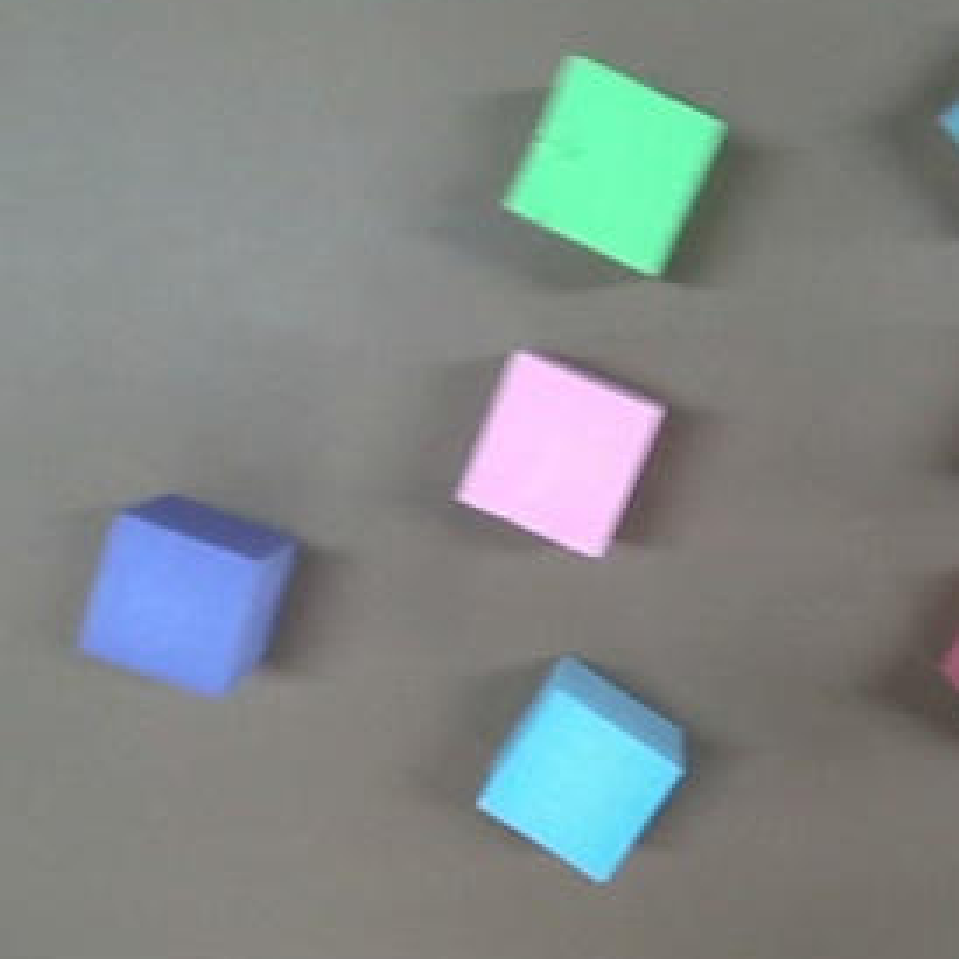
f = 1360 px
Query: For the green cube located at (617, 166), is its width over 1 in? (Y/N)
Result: Y
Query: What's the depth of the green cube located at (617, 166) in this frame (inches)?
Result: 19.5 in
